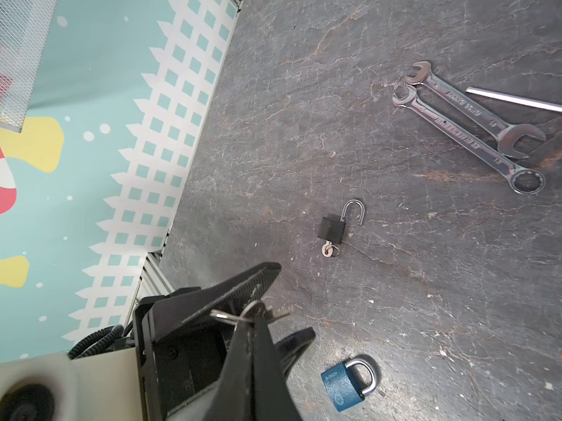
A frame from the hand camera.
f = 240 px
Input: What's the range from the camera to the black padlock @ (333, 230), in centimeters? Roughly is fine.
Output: around 32 centimeters
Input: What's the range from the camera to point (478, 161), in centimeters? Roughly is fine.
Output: around 26 centimeters
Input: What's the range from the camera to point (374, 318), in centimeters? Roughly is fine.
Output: around 29 centimeters
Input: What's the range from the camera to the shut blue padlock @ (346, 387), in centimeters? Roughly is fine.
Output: around 28 centimeters
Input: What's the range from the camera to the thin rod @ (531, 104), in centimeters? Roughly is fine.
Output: around 24 centimeters
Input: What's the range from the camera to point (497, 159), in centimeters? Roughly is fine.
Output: around 24 centimeters
